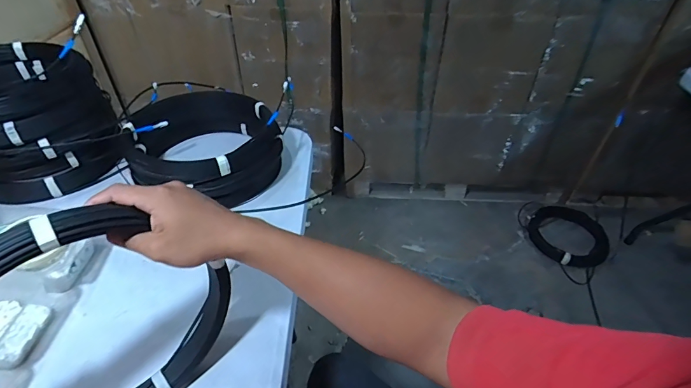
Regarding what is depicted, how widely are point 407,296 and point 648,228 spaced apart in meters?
1.554

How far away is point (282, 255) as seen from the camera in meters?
0.398

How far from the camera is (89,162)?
0.738 metres

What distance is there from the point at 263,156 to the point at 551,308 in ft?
3.842

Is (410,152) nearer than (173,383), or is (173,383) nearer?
(173,383)

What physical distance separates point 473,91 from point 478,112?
0.093 metres

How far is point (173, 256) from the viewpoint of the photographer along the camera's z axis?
0.371 metres

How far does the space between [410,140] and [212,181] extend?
3.355ft

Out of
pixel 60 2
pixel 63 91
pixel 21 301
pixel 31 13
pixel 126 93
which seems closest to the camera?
pixel 21 301

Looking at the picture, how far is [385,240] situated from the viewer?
157.1 cm

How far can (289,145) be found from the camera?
33.83 inches

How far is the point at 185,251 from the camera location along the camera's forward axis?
37.2 centimetres

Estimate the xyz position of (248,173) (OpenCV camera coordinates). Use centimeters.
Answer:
(-17.7, -3.8, 71.4)

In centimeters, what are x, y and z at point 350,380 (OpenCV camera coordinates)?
(0.9, 31.3, 65.7)

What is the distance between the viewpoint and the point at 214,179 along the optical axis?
669 millimetres

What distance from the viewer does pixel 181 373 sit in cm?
48.9

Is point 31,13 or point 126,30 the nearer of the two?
point 31,13

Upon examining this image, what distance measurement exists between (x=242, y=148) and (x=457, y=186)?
1.221m

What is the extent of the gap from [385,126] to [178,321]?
1.120 meters

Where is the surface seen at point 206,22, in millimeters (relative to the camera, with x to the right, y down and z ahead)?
(-460, -567, 1292)

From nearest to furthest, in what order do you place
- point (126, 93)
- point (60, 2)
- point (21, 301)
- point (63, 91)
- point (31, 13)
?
point (21, 301), point (63, 91), point (31, 13), point (60, 2), point (126, 93)

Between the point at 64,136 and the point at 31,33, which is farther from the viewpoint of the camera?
the point at 31,33

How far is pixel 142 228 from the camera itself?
37.4cm
